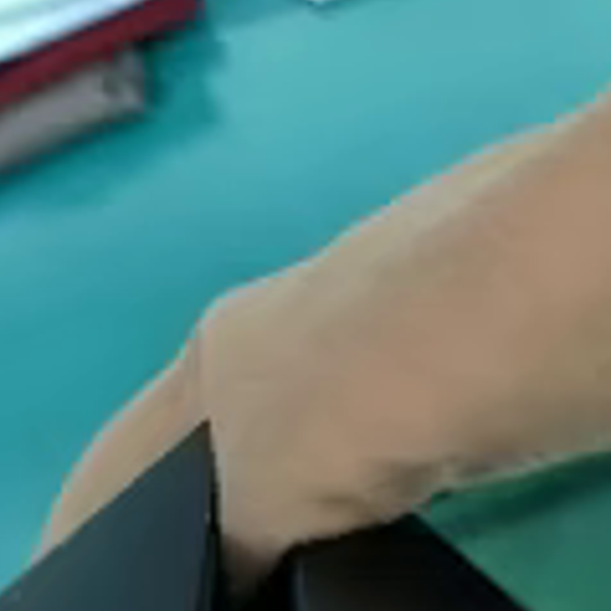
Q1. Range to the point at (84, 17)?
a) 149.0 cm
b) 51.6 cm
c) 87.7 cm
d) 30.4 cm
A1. b

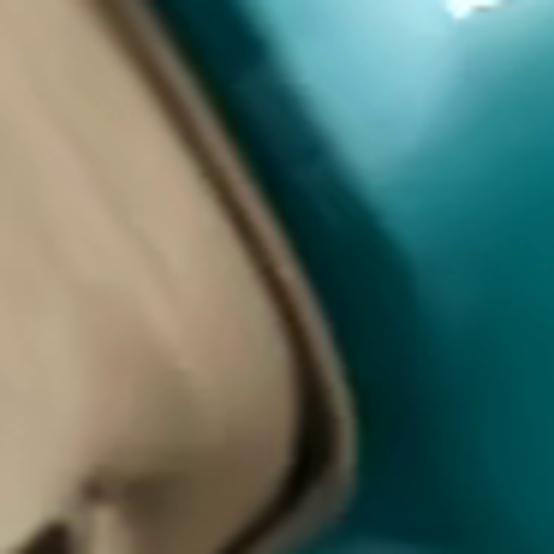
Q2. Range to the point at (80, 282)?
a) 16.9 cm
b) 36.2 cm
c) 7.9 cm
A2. a

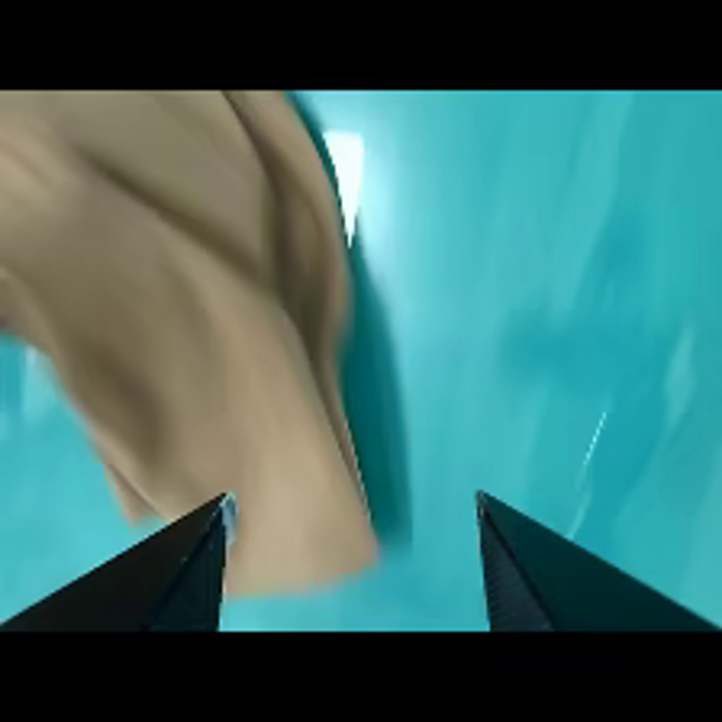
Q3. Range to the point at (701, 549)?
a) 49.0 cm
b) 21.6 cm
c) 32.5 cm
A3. c

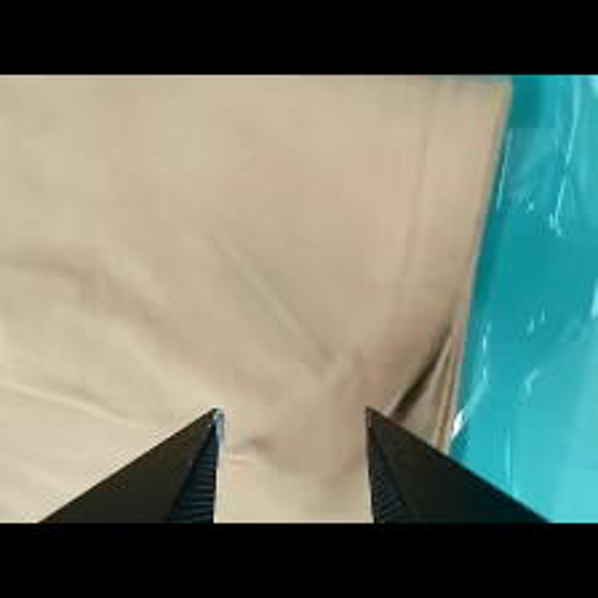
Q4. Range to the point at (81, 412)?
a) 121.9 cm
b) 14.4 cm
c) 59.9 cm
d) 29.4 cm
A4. d

